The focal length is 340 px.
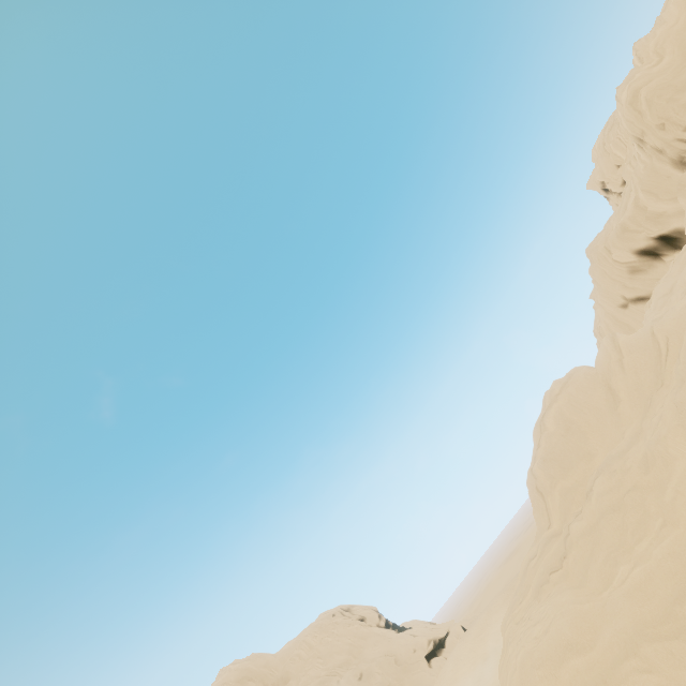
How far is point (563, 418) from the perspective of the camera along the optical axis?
1766cm

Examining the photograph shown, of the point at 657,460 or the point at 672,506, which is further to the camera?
the point at 657,460

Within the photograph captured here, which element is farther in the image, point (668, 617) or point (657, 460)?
point (657, 460)

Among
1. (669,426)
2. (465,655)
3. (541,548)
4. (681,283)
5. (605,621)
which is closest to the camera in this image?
(605,621)

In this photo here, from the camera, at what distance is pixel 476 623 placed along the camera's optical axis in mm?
49062

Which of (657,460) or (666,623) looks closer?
(666,623)

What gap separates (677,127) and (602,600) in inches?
1003

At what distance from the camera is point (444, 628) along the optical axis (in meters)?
55.1

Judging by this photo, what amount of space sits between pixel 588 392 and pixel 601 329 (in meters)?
18.9

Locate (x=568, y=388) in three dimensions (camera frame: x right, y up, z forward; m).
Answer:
(11.78, -2.38, 17.91)

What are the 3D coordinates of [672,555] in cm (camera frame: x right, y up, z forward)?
(1068, -689, 1111)

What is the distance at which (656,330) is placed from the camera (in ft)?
48.5

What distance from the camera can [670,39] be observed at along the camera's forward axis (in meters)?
22.5

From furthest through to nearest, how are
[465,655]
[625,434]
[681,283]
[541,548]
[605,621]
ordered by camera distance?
[465,655]
[681,283]
[541,548]
[625,434]
[605,621]

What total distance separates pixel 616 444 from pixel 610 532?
405cm

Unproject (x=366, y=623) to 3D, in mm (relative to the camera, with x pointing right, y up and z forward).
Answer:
(4145, -50410, 61688)

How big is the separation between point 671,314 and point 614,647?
12.6 meters

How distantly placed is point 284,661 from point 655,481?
72.4 meters

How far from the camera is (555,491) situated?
667 inches

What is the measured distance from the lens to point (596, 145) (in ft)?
127

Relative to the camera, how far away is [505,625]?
53.5 feet

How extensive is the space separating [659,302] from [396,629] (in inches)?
2708

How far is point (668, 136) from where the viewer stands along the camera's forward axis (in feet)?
68.8
